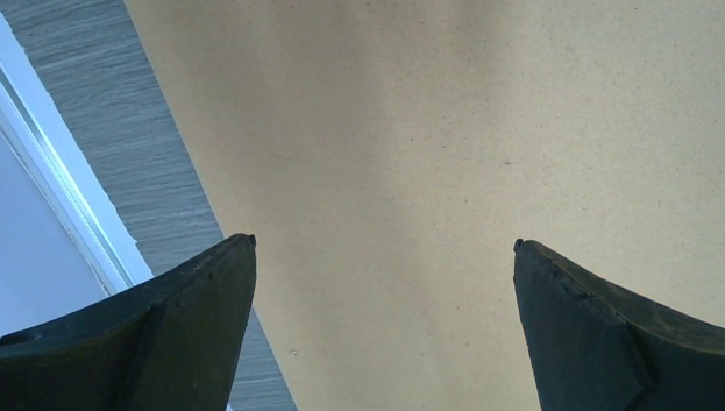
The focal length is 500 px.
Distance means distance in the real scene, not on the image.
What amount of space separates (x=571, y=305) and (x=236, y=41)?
0.588 feet

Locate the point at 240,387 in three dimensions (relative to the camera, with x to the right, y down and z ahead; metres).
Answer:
(-0.083, 0.124, 0.353)

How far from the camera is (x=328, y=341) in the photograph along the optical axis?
31.2cm

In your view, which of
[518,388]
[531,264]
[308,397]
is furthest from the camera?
[308,397]

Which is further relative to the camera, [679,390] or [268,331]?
[268,331]

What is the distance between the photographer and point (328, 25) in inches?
8.23

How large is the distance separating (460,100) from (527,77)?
0.030 meters

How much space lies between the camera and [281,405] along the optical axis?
0.357 meters

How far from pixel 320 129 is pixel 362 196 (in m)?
0.040

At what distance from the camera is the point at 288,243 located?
276mm

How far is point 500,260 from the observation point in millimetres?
260

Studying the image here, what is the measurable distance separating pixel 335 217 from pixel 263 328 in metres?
0.099

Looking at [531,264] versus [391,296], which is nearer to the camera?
[531,264]

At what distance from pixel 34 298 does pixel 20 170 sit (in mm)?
83

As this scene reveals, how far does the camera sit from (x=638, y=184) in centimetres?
22.5

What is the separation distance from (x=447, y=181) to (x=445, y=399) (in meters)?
0.161

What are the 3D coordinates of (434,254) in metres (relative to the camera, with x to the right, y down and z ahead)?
(0.038, 0.026, 0.264)

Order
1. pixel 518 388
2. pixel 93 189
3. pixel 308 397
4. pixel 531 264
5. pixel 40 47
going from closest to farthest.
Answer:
pixel 531 264, pixel 40 47, pixel 93 189, pixel 518 388, pixel 308 397

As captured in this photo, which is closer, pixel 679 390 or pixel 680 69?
pixel 679 390

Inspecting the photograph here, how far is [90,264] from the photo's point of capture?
365 mm

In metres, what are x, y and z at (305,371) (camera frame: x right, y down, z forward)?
(-0.036, 0.107, 0.330)

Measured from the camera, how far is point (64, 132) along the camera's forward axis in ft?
0.862

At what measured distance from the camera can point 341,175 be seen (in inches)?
9.75
